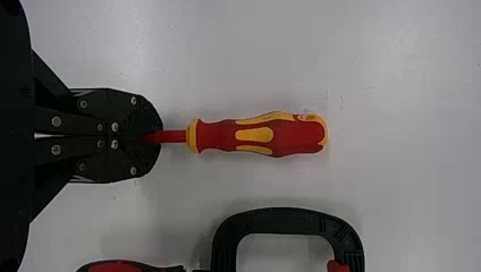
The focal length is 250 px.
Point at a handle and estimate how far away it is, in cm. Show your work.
Pixel: (278, 134)
Edges: (186, 134), (327, 134)
Apparent size = 327 − 186 = 141 px
True size ≈ 8.7 cm
Distance from the camera = focal length × true size / apparent size = 250 × 8.7 / 141 = 15.4 cm
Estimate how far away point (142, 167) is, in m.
0.15
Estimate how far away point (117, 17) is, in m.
0.18
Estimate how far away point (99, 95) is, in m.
0.13
